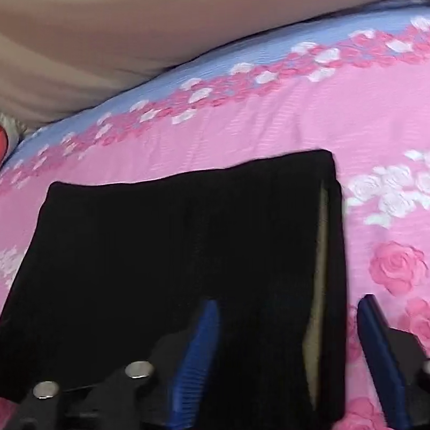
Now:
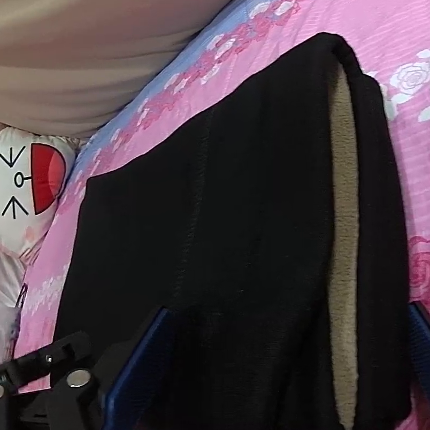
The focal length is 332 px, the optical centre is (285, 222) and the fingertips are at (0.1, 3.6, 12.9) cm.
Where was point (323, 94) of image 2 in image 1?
[314, 200]
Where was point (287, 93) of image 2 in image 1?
[286, 188]
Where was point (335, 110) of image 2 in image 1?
[319, 208]
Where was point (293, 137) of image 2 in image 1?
[287, 224]
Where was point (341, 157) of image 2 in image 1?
[319, 244]
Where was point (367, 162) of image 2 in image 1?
[332, 252]
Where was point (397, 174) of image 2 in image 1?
[345, 260]
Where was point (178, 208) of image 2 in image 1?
[171, 247]
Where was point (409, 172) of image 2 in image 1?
[352, 260]
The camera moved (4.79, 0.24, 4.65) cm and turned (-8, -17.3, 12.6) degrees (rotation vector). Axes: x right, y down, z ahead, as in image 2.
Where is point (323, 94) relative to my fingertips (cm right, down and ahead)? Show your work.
In image 1: (314, 200)
Lens distortion: small
Corrected for the turn = (314, 200) rotated by (8, 17.3, -12.6) degrees = (411, 131)
Parallax in x = 411 - 323 = 88 px
Pixels from centre = 411 - 285 = 126 px
Depth = (focal length * move right - pixels from centre * move ahead) / parallax = (332 * 4.79 - 126 * 4.65) / 88 = (1590.28 - 585.9) / 88 = 1004.38 / 88 = 11.4 cm
Right of the camera: about 1.4 cm
Down from the camera: about -4.6 cm
Offset = (right, down, depth) - fingertips = (1.4, -4.6, 11.4) - (0.1, 3.6, 12.9) = (1.3, -8.2, -1.5) cm
Between the fingers? no
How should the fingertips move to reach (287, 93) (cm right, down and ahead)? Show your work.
In image 1: (286, 188)
Lens distortion: small
Corrected for the turn = (286, 188) rotated by (8, 17.3, -12.6) degrees = (377, 127)
Parallax in x = 377 - 287 = 90 px
Pixels from centre = 377 - 285 = 92 px
Depth = (focal length * move right - pixels from centre * move ahead) / parallax = (332 * 4.79 - 92 * 4.65) / 90 = (1590.28 - 427.8) / 90 = 1162.48 / 90 = 12.9 cm
Right of the camera: about 0.1 cm
Down from the camera: about -5.3 cm
Offset = (right, down, depth) - fingertips = (0.1, -5.3, 12.9) - (0.1, 3.6, 12.9) = (0.0, -8.9, 0.0) cm
Between the fingers? no
